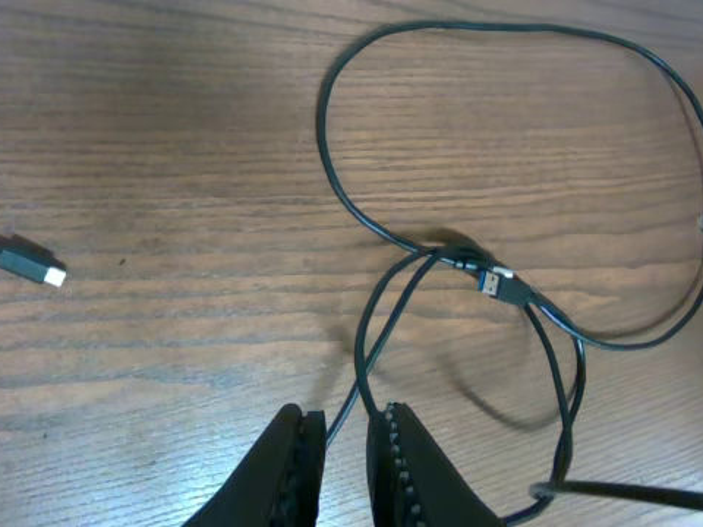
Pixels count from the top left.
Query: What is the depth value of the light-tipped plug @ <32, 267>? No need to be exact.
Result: ~8 in.
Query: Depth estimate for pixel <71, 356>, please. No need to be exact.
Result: ~9 in.
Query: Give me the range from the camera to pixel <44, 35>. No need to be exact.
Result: ~9 in.
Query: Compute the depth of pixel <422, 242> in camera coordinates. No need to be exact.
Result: ~12 in.
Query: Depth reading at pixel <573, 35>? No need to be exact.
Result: ~14 in.
